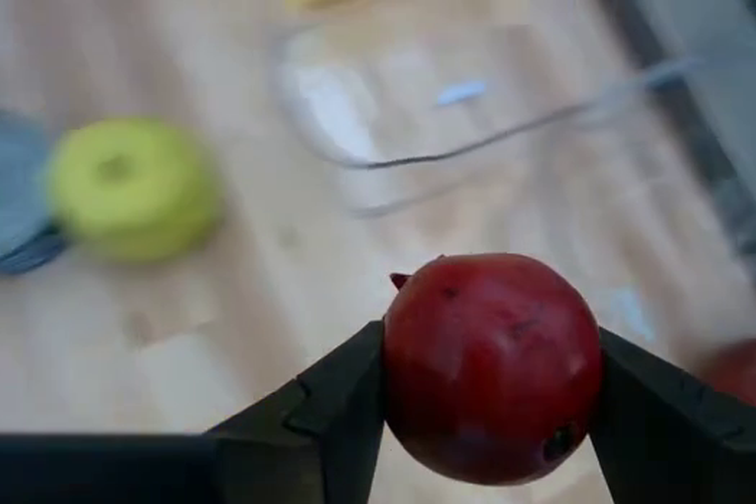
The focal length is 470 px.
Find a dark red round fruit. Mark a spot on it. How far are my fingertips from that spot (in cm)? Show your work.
Where the fingertips would meet: at (483, 342), depth ≈ 10.9 cm
Dark red round fruit: at (491, 366), depth ≈ 7.8 cm
Forward = object depth − fingertip depth = 7.8 − 10.9 = -3.1 cm
Right of the fingertips ≈ -0.2 cm
Down from the fingertips ≈ -0.1 cm
Total distance = √(forward² + right² + down²) = √((-3.1)² + (-0.2)² + (-0.1)²) = 3.1 cm
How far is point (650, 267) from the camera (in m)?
0.338
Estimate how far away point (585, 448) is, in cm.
30.2
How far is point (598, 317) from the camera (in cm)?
32.3
